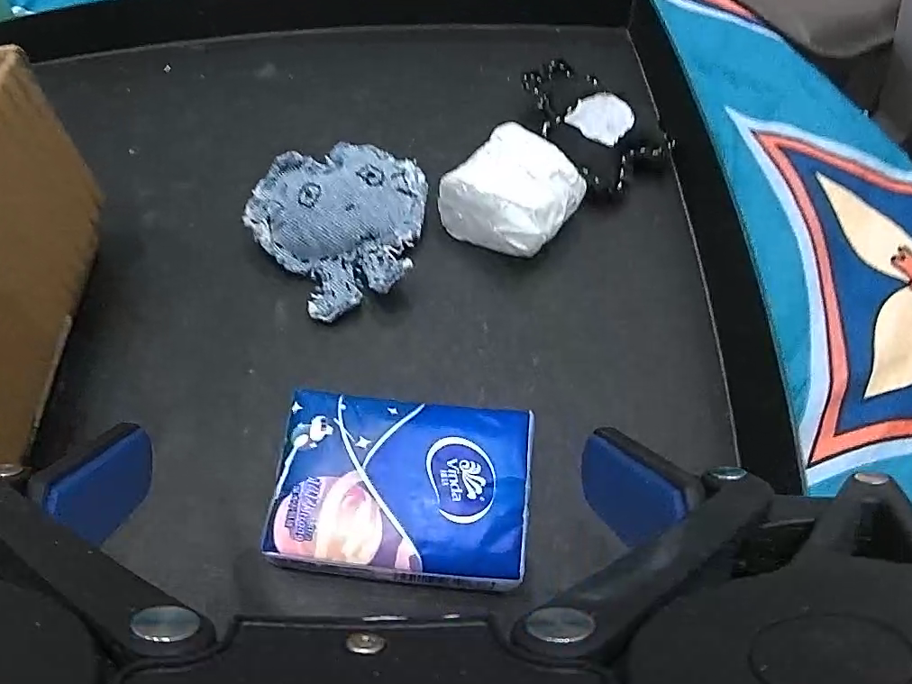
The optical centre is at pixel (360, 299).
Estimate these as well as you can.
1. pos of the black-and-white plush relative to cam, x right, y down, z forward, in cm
(9.0, -5.3, 24.8)
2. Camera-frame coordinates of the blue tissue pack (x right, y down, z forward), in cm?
(1.1, 6.1, 17.0)
